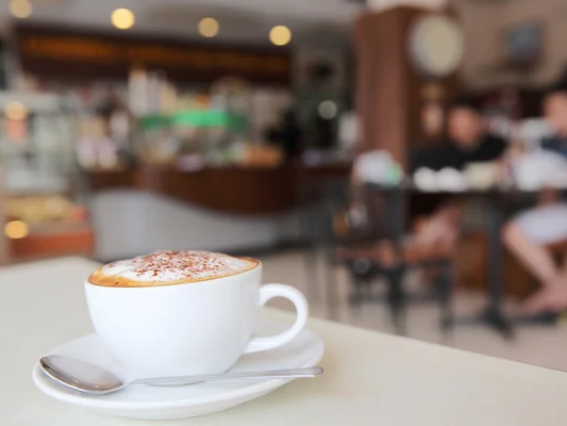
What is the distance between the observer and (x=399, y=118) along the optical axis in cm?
512

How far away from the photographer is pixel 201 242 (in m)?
6.11

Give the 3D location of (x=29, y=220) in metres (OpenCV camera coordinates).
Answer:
(-1.57, 0.05, 3.73)

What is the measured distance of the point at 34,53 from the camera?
703 centimetres

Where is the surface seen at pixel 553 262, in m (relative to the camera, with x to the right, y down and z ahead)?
(1.77, 0.32, 3.94)

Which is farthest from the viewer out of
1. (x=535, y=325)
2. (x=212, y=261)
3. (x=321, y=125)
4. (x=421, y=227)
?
(x=321, y=125)

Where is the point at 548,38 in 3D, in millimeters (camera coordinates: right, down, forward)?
(3208, -2106, 7279)

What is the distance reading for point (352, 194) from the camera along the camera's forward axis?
13.1ft

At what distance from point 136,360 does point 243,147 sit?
5807 millimetres

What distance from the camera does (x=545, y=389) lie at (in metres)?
0.50

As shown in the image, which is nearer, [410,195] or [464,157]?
[464,157]

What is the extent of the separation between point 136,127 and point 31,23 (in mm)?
2295

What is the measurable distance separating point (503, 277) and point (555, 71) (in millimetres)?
4030

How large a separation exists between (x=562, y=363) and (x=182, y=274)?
9.23 ft

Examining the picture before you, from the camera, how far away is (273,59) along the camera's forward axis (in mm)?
8798

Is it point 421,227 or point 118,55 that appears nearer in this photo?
point 421,227

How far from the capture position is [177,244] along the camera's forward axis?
236 inches

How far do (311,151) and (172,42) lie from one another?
95.1 inches

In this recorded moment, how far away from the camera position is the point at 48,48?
7.12 metres

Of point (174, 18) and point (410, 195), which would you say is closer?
point (410, 195)

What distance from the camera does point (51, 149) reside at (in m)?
5.06

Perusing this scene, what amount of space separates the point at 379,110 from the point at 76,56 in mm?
4042

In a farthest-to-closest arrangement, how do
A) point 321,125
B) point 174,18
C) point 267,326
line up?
point 321,125, point 174,18, point 267,326
